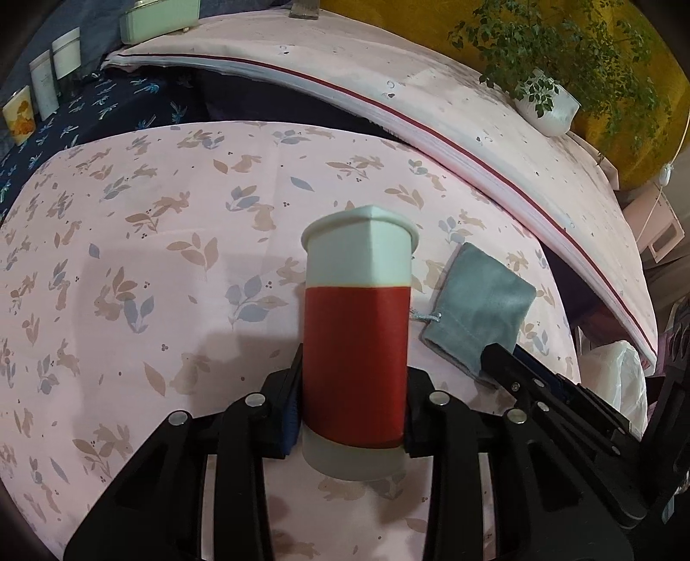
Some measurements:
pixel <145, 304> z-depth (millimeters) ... 117
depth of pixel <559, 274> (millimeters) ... 263
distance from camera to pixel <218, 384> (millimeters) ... 113
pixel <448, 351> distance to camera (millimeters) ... 146
